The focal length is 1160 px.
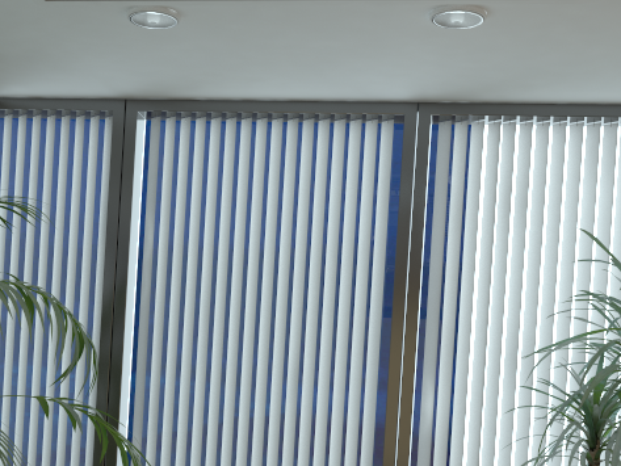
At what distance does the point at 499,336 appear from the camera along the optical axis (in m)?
5.89

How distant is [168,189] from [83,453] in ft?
4.87

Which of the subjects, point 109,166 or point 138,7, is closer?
point 138,7

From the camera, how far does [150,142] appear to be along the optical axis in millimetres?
6311

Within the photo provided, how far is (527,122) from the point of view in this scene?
607 centimetres

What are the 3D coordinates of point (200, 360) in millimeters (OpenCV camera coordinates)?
(-579, 664, 6073)

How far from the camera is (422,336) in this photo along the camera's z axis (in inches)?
236

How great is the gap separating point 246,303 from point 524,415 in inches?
60.6

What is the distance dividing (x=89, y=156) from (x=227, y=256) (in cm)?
95

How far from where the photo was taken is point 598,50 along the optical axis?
16.9 feet

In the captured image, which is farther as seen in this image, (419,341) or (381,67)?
(419,341)

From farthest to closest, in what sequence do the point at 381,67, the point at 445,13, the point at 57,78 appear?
the point at 57,78 → the point at 381,67 → the point at 445,13

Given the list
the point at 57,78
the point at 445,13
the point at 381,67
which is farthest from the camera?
the point at 57,78

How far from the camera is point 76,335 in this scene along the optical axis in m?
4.24

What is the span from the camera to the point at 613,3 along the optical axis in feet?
15.1

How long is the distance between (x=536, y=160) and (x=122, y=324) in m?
2.26

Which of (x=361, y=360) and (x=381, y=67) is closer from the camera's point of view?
(x=381, y=67)

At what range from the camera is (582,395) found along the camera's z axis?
4.87 meters

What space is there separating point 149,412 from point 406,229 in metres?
1.65

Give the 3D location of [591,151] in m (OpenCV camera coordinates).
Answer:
(1.39, -0.39, 6.01)

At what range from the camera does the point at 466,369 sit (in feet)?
19.3

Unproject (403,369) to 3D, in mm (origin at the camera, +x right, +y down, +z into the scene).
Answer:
(470, 682, 5828)

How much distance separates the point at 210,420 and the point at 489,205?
5.90 ft
